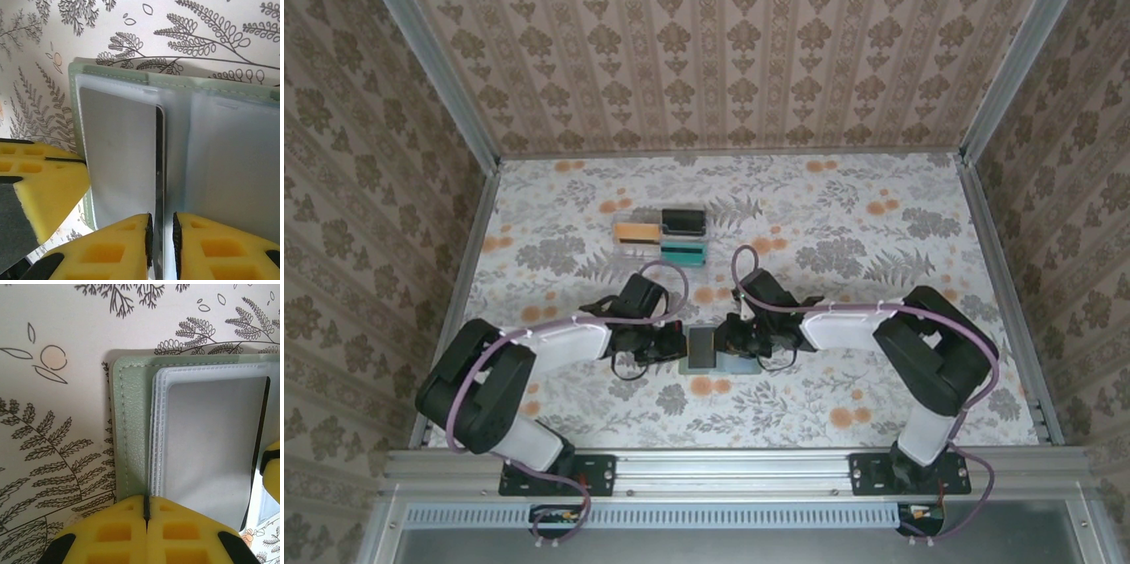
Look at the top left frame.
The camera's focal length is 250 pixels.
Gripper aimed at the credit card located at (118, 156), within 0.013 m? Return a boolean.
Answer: False
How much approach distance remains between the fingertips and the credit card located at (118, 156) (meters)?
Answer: Roughly 0.029 m
